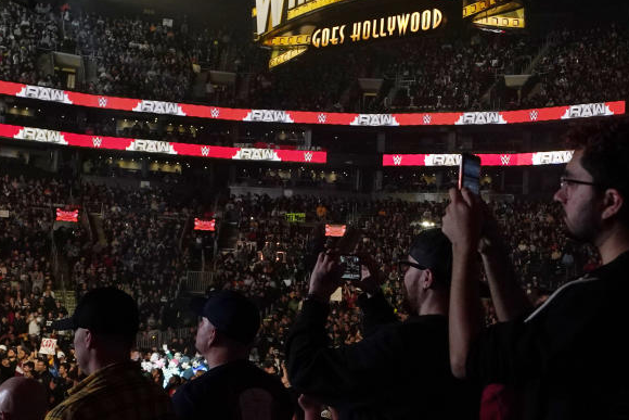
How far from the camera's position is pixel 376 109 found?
44127 millimetres

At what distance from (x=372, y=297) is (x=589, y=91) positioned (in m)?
36.0

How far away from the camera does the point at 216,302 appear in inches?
148

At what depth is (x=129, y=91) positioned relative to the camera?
44.4 m

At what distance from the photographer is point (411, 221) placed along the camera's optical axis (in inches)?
1465

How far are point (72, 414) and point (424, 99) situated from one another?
4030cm

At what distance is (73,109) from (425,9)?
26.7 meters

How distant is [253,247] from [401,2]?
496 inches

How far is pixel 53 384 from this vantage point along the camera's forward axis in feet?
42.2

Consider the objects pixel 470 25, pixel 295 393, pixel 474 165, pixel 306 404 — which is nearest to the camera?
pixel 474 165

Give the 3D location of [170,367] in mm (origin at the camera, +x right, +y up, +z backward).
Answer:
(-2618, -2887, -14659)

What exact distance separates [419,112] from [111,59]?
18.2 metres

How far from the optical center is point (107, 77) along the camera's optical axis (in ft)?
146

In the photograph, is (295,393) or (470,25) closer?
(295,393)

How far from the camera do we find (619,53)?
37.5m

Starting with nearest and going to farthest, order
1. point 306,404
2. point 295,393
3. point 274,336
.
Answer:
point 306,404, point 295,393, point 274,336

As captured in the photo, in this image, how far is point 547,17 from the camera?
142 feet

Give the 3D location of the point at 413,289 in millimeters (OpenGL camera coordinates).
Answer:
(378, -301, -2961)

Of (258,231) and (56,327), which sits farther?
(258,231)

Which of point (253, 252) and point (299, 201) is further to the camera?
point (299, 201)

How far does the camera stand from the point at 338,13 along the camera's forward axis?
83.9ft

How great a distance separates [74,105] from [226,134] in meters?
8.31

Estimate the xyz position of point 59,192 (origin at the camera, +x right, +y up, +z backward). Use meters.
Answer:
(-11.89, 0.80, -38.00)
